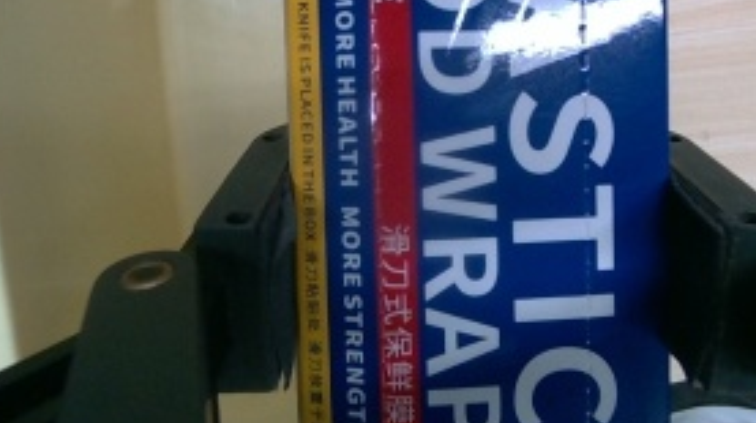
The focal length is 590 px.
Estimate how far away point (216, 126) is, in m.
0.275
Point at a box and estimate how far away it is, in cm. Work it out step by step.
Position in the image: (476, 45)
Edges: (293, 128), (664, 128)
Span in the image = 664 - 293 = 371 px
Real span ≈ 5.2 cm
Distance = focal length · real span / span in the image = 590 · 5.2 / 371 = 8.3 cm
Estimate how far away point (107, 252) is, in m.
0.184
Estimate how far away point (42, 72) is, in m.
0.153
